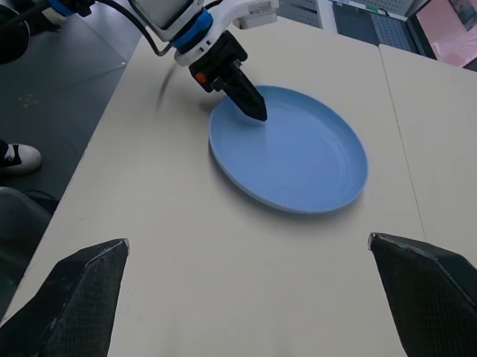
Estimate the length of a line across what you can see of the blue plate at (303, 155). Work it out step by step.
Actual size ≈ 18.3 cm
Edge pixels: (209, 121), (366, 179)
Size in pixels = √((366 − 209)² + (179 − 121)²) = 167 px
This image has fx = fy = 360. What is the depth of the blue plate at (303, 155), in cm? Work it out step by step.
Depth = focal length × actual size ÷ size in pixels = 360 × 18.3 ÷ 167 = 39.4 cm
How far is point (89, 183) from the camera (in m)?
0.345
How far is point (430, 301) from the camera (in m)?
0.075
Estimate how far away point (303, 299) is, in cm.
31.7
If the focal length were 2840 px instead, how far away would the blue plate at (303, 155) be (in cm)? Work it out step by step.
Depth = focal length × actual size ÷ size in pixels = 2840 × 18.3 ÷ 167 = 311.2 cm
